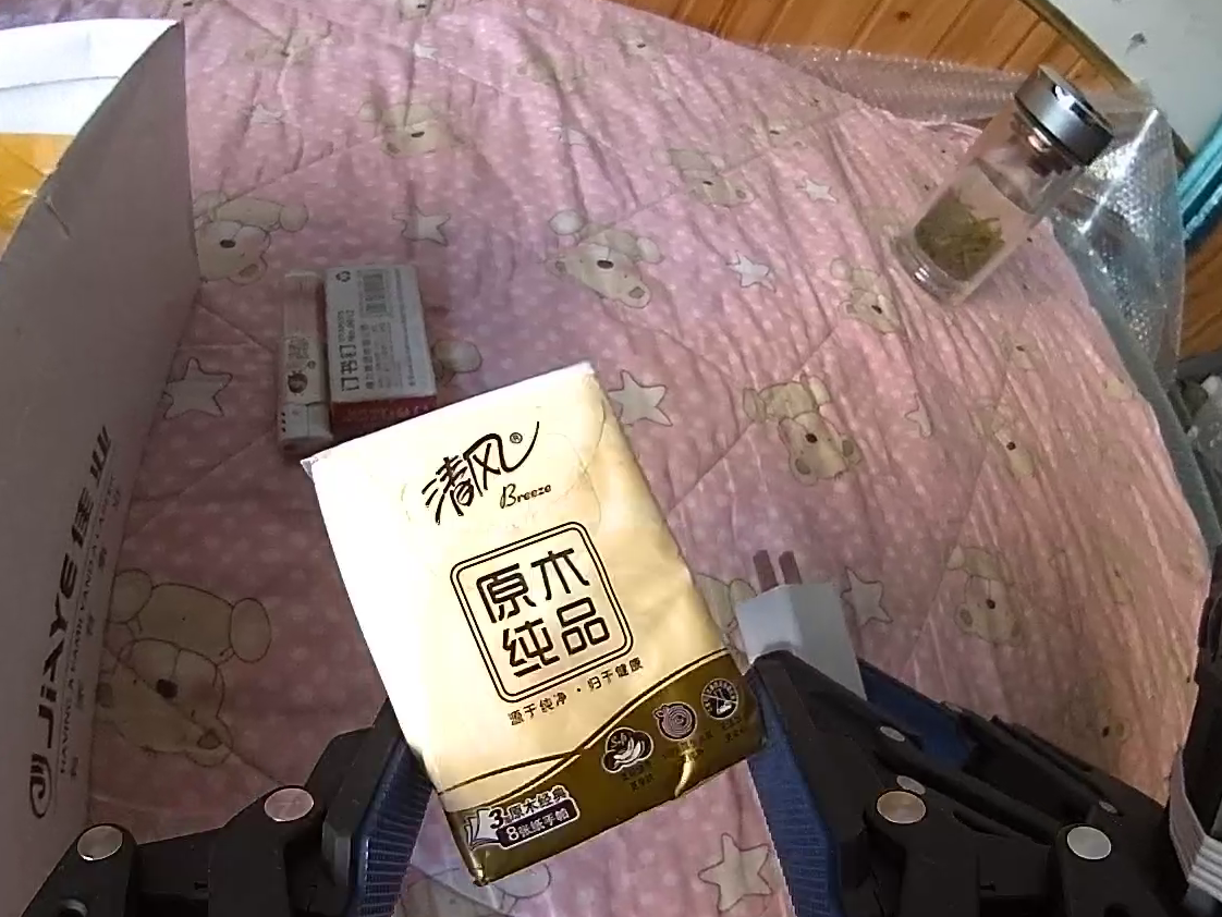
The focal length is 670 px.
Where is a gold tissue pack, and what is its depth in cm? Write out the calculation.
Location: (540, 608)
Edges: (381, 680), (676, 544)
Size in the image = √((676 - 381)² + (680 - 544)²) = 325 px
Physical size ≈ 5.1 cm
Depth = focal length × physical size / size in the image = 670 × 5.1 / 325 = 10.5 cm
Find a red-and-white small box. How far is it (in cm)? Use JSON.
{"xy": [377, 352], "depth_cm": 23.0}
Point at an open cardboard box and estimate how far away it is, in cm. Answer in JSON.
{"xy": [23, 477], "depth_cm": 10.6}
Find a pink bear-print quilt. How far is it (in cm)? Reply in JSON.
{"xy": [818, 455], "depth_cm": 30.2}
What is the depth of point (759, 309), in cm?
33.7
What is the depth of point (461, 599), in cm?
9.8
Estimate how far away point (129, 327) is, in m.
0.161
